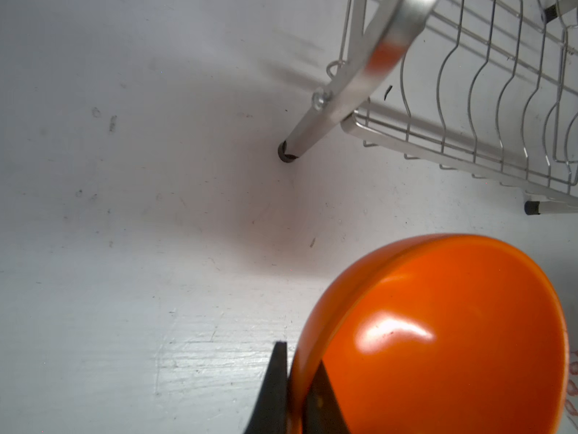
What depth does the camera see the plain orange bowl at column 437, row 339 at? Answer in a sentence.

Seen from the camera, the plain orange bowl at column 437, row 339 lies at a depth of 12 cm.

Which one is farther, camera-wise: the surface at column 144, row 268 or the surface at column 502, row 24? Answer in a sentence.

Depth comparison of the surface at column 144, row 268 and the surface at column 502, row 24: the farther is the surface at column 502, row 24.

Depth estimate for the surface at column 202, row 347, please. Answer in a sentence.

Measured from the camera, the surface at column 202, row 347 is 18 cm away.

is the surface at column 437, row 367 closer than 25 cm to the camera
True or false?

True

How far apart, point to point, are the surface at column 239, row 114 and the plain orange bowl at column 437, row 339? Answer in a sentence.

The straight-line distance between the surface at column 239, row 114 and the plain orange bowl at column 437, row 339 is 18 cm.

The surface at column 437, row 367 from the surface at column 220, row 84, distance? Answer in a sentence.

From the surface at column 437, row 367 to the surface at column 220, row 84 it is 21 cm.

